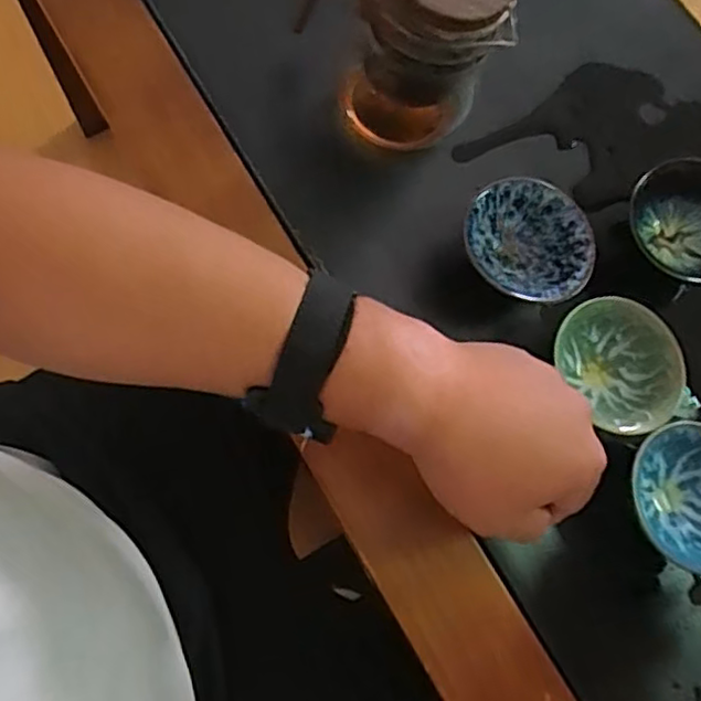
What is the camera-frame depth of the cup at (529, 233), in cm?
46.2
